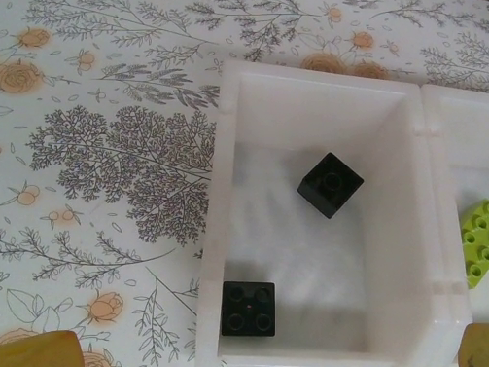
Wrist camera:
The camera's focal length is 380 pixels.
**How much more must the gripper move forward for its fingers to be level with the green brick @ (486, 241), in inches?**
Around 6.2 inches forward.

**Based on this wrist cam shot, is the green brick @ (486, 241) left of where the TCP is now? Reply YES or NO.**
NO.

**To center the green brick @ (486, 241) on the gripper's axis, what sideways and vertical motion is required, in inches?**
It's 6.1 inches right and 2.5 inches down.

